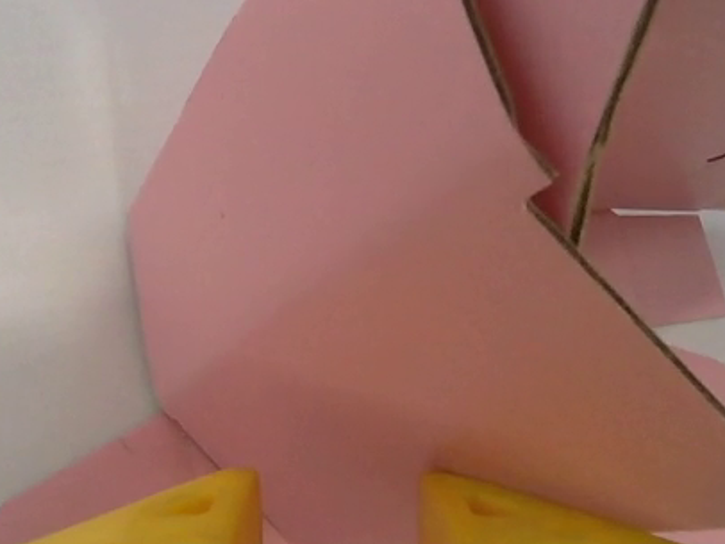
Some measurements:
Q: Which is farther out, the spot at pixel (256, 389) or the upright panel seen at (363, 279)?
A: Between the upright panel seen at (363, 279) and the spot at pixel (256, 389), the one that lies farther from the camera is the spot at pixel (256, 389).
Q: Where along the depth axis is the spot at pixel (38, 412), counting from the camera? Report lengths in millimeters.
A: In this image, the depth of the spot at pixel (38, 412) is roughly 123 millimeters.
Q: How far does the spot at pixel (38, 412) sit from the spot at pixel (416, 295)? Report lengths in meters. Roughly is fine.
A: distance from the spot at pixel (416, 295) to the spot at pixel (38, 412) is roughly 0.08 meters
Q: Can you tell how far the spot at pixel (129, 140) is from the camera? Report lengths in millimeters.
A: In this image, the depth of the spot at pixel (129, 140) is roughly 154 millimeters.
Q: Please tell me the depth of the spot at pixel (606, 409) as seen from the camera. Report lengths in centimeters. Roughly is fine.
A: The z-distance from the camera to the spot at pixel (606, 409) is 7 centimeters.
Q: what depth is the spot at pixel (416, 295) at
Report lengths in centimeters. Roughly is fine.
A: The range from the camera to the spot at pixel (416, 295) is 8 centimeters.
